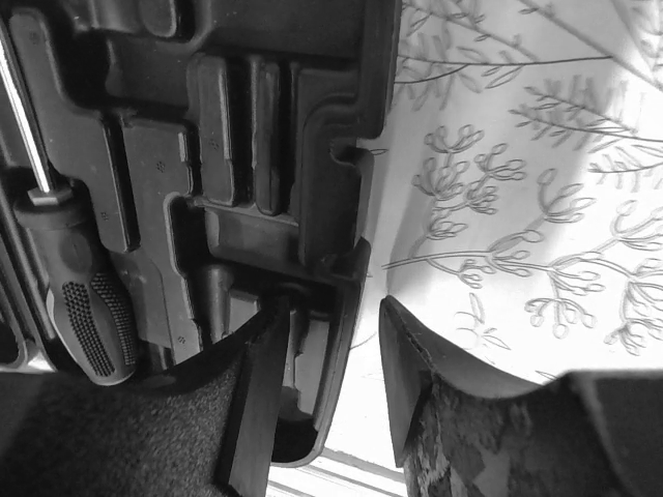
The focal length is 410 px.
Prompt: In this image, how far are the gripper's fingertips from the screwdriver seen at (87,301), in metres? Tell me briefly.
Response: Looks like 0.091 m.

